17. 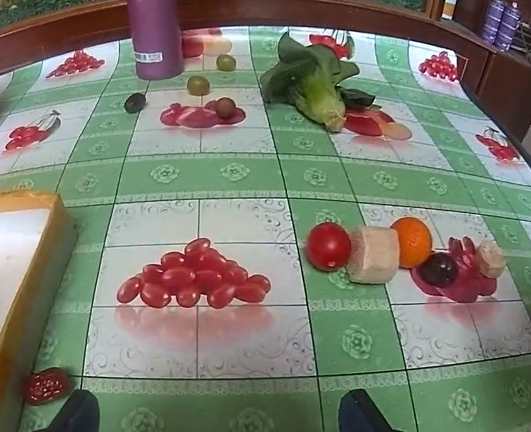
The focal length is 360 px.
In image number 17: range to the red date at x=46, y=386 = 14.8 centimeters
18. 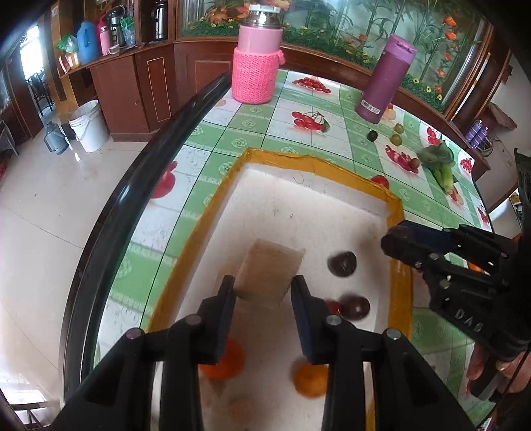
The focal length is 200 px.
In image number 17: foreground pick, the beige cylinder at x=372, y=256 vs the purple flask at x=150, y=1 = the beige cylinder
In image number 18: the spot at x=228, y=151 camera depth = 24.3 centimeters
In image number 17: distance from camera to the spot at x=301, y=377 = 18.6 centimeters
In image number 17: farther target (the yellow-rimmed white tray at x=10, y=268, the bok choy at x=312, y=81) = the bok choy
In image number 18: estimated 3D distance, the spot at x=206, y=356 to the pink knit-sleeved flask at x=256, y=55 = 34.5 centimeters
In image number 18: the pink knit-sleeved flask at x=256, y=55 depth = 22.4 centimeters
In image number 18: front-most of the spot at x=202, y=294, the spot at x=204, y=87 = the spot at x=202, y=294
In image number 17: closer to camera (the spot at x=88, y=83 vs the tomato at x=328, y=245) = the tomato at x=328, y=245
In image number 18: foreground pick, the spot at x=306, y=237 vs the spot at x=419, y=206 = the spot at x=306, y=237
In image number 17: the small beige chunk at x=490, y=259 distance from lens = 24.9 centimeters
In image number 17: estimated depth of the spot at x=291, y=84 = 37.5 centimeters
